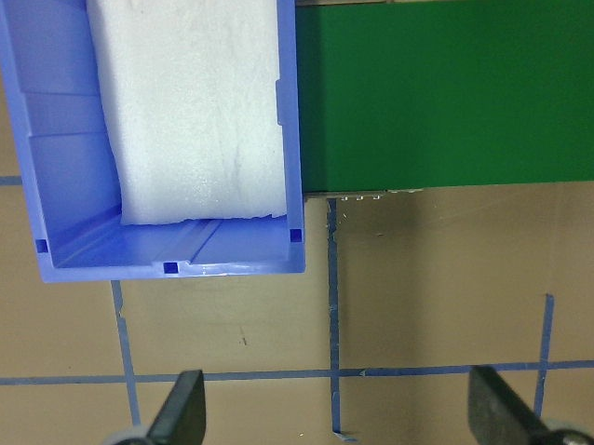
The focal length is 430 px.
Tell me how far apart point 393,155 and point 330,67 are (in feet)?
0.291

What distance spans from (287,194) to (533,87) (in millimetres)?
224

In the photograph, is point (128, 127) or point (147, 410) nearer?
point (128, 127)

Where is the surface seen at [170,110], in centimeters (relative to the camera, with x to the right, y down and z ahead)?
(-11.6, -10.3, 39.8)

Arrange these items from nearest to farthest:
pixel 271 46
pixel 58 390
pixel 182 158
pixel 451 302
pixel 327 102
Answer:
pixel 327 102, pixel 271 46, pixel 182 158, pixel 451 302, pixel 58 390

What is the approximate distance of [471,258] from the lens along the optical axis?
46.6 centimetres

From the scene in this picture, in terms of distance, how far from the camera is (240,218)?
0.425 m

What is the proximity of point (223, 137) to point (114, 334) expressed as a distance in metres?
0.268

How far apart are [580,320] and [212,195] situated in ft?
1.406

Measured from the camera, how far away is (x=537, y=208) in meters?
0.451

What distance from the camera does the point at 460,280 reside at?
0.472 meters

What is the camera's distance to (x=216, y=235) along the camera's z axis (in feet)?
1.267

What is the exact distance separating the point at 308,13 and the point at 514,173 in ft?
0.712

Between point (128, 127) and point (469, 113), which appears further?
point (128, 127)

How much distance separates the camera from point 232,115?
0.398m

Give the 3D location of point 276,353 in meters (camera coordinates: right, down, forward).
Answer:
(-0.024, 0.151, 0.497)

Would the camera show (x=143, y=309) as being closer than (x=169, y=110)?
No

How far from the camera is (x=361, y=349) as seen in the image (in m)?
0.494

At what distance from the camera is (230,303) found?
483 mm

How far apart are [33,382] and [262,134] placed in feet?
1.332

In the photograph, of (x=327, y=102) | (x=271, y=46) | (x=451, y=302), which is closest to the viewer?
(x=327, y=102)

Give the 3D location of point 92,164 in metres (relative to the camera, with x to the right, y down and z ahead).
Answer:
(-0.181, -0.052, 0.384)

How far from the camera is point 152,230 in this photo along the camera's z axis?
0.413 m
